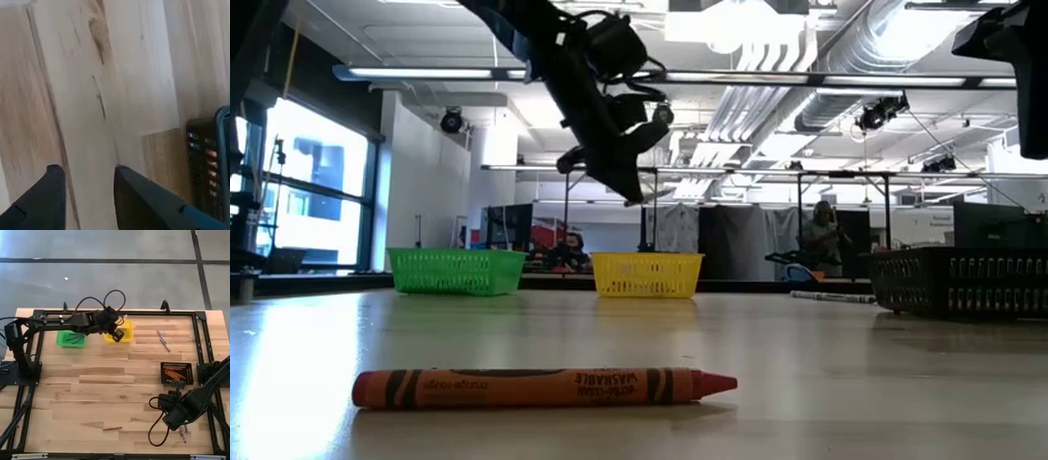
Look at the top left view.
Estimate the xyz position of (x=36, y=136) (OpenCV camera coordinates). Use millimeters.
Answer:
(-53, 14, 198)

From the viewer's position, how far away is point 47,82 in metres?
0.199

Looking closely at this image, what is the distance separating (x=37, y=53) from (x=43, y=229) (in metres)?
0.154

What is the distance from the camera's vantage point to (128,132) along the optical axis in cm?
22.2

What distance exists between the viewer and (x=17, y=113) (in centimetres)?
19.3

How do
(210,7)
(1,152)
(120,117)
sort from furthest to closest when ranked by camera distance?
(210,7), (120,117), (1,152)

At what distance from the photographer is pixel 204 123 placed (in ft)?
0.674

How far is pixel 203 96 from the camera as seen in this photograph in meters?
0.242

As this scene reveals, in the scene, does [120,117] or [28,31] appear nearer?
[28,31]

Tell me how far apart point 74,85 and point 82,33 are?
35 mm

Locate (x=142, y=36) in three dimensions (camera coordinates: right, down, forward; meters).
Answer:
(0.018, -0.055, 0.222)

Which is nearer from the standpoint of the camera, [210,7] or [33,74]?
[33,74]

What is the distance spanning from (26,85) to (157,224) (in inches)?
5.84

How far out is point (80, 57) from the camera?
0.206 meters

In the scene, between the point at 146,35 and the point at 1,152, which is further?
the point at 146,35

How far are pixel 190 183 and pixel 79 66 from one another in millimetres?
123

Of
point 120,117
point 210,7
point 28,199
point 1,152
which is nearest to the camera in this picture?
point 28,199

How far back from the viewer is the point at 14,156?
194 millimetres

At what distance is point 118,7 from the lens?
21.4 cm

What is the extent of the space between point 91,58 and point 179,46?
6.7 centimetres

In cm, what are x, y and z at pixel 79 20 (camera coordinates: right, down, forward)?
(-2.5, -6.4, 20.4)

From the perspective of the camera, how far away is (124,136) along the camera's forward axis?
22.1 cm

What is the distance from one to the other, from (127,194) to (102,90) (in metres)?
0.132
